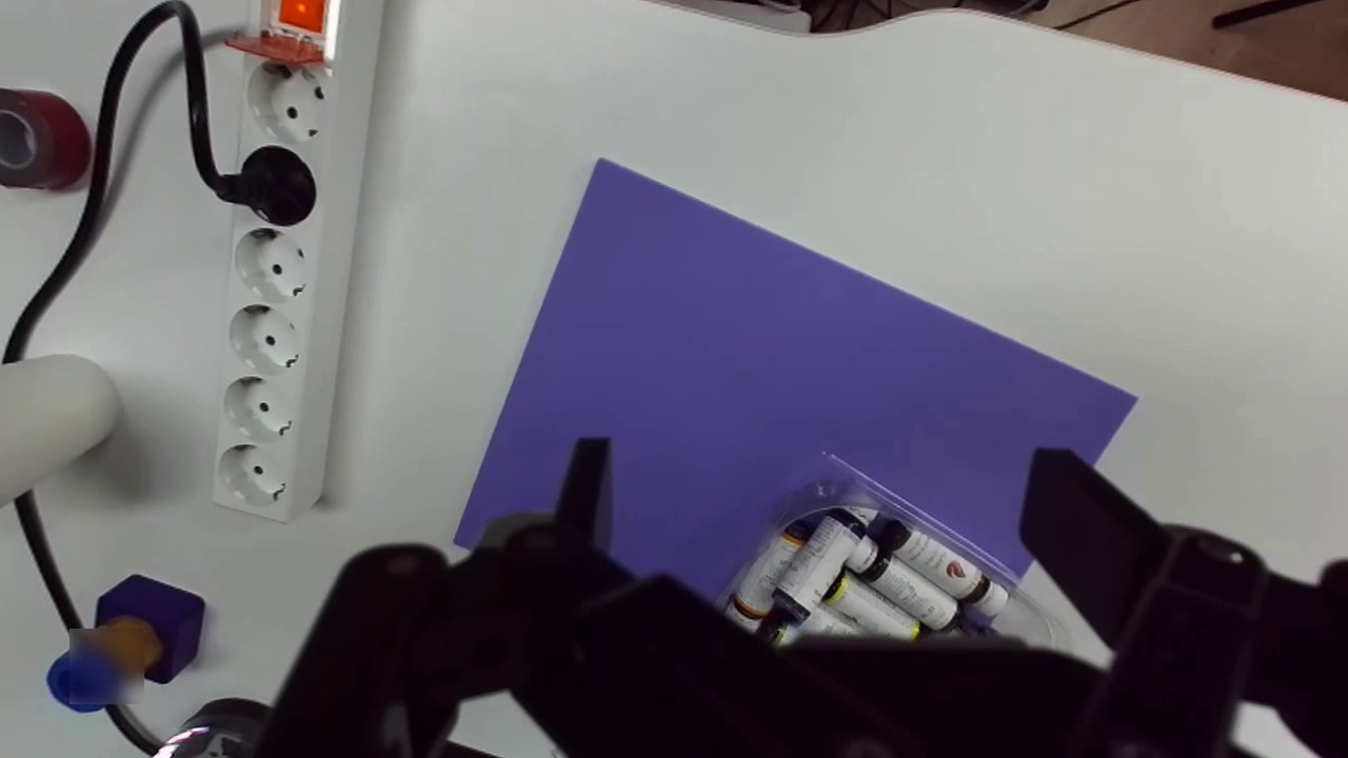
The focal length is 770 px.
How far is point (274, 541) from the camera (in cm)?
50.7
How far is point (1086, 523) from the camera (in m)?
0.14
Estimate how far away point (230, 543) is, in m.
0.51
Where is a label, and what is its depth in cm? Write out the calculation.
Pixel: (924, 554)
Edge pixels: (906, 541), (973, 589)
Size in pixels = √((973 - 906)² + (589 - 541)²) = 82 px
Physical size ≈ 4.9 cm
Distance from the camera = focal length × physical size / size in pixels = 770 × 4.9 / 82 = 46.0 cm
